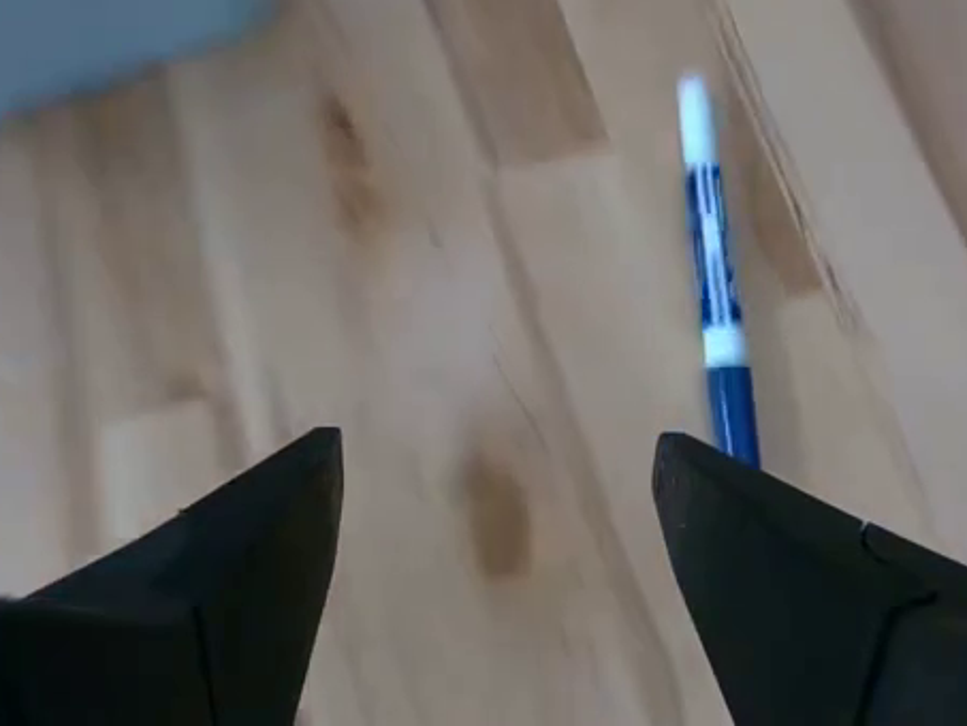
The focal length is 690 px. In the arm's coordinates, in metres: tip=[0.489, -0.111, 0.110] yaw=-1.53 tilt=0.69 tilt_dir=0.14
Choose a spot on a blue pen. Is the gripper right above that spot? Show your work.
Blue pen: pixel (724, 334)
Spot straight below the gripper: (517, 522)
Offset right in the image ≈ 0.061 m
Offset up in the image ≈ 0.051 m
Image right, in the arm's axes = (cos(yaw), sin(yaw)) = (cos(-1.53), sin(-1.53)) = (0.041, -0.999)
Image up, in the arm's axes = (-sin(yaw), cos(yaw)) = (0.999, 0.041)
Move = offset right * image right + offset up * image up = 0.061 * (0.041, -0.999) + 0.051 * (0.999, 0.041) = (0.053, -0.059) m
Target = tip + move = (0.489, -0.111) + (0.053, -0.059) = (0.542, -0.170) m
Distance to move = sqrt(0.053^2 + (-0.059)^2) = 0.079 m
Lined up (within 0.02 m)? 0.079 >= 0.02, so no
